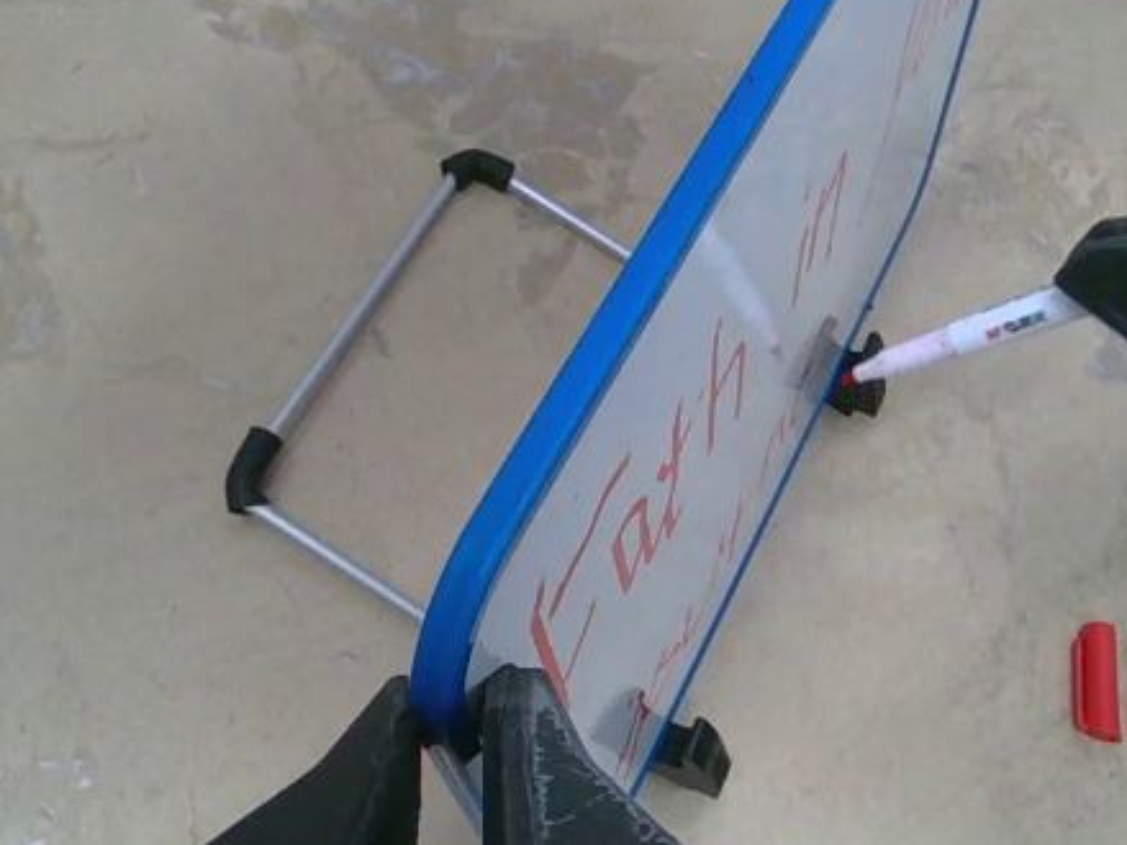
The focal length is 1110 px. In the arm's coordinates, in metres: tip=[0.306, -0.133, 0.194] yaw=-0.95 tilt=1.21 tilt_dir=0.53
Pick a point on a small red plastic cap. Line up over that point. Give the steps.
Small red plastic cap: at (1100, 723)
Spot straight below the gripper: (342, 806)
Error right in the picture ≈ 0.259 m
Error up in the picture ≈ 0.034 m
Picture right, in the arm's axes = (cos(yaw), sin(yaw)) = (cos(-0.95), sin(-0.95)) = (0.582, -0.813)
Picture up, in the arm's axes = (-sin(yaw), cos(yaw)) = (0.813, 0.582)
Move = error right * picture right + error up * picture up = 0.259 * (0.582, -0.813) + 0.034 * (0.813, 0.582) = (0.178, -0.191) m
Goal = tip + move = (0.306, -0.133) + (0.178, -0.191) = (0.484, -0.324) m
Distance to move = sqrt(0.178^2 + (-0.191)^2) = 0.261 m
Lined up before the move (within 0.02 m)? 0.261 >= 0.02, so no
